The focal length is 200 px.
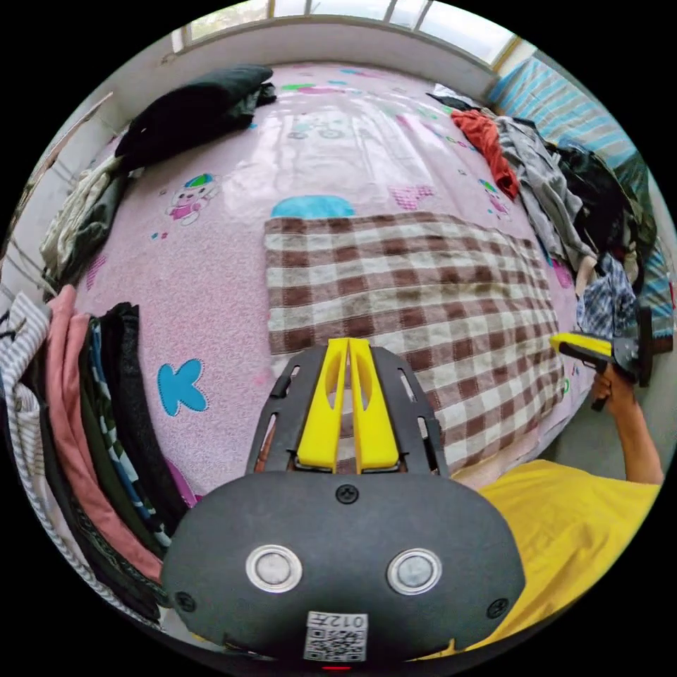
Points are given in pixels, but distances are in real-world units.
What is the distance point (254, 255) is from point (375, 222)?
20.7 cm

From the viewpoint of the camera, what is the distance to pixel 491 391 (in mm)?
260

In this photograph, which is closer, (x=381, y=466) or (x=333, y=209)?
(x=381, y=466)

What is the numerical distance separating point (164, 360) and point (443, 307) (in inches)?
17.76

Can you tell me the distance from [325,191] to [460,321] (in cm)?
33.3

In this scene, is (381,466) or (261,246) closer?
(381,466)

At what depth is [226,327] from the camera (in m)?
0.27

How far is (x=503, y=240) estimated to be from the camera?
1.016 feet

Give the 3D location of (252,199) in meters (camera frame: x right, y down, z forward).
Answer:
(-0.162, -0.270, 0.290)

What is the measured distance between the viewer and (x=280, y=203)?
0.29 meters

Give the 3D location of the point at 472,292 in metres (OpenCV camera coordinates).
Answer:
(0.225, -0.089, 0.286)

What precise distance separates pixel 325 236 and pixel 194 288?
23.0 cm

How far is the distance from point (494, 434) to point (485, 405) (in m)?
0.06

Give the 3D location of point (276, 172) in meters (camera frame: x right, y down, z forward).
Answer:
(-0.131, -0.351, 0.302)

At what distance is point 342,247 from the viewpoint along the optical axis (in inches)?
11.23

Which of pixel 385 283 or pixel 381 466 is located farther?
pixel 385 283

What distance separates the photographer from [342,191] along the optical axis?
1.024 feet

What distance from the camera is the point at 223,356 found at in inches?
10.35

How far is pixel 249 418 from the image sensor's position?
26.0cm

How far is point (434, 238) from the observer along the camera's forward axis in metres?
0.28

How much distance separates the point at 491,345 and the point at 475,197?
41.2cm
